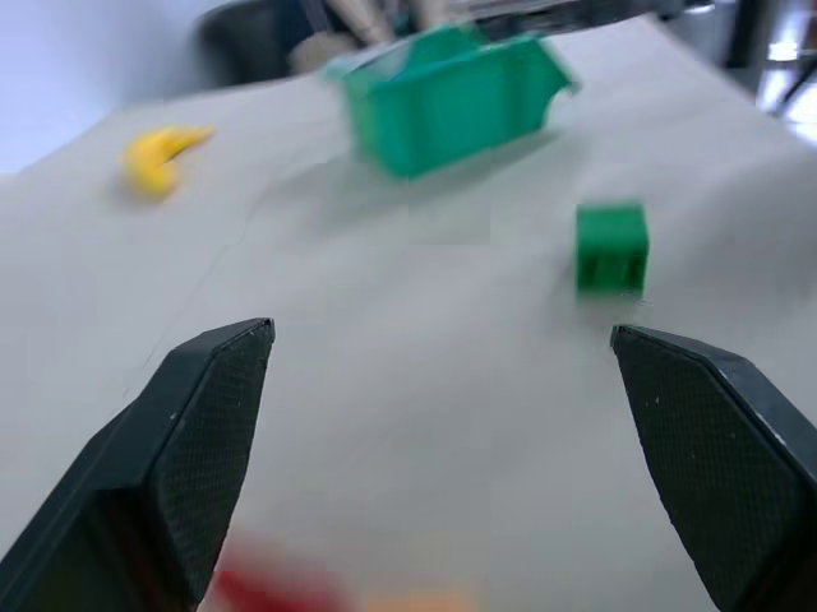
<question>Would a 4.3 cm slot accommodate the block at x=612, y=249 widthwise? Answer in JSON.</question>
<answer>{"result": true}</answer>
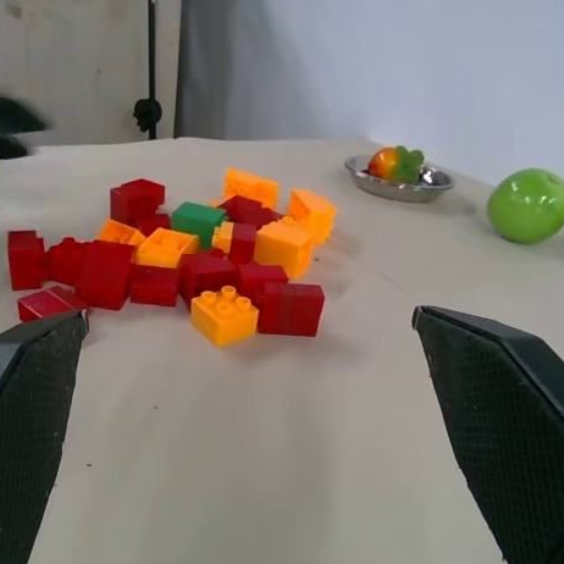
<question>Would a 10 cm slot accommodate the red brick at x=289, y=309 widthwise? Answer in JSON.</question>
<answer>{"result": true}</answer>
